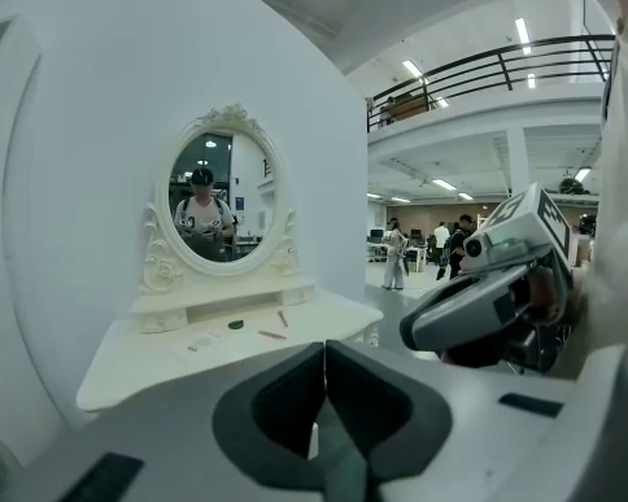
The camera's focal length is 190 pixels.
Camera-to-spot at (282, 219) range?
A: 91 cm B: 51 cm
A

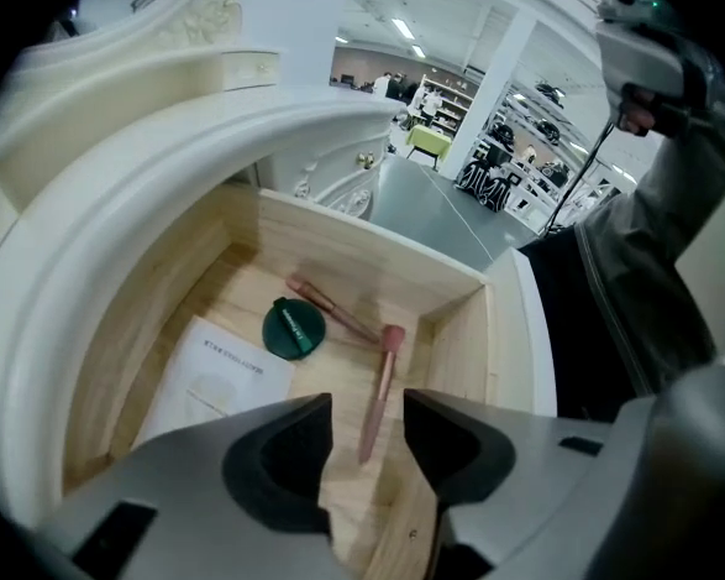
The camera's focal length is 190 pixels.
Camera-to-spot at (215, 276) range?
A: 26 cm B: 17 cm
B

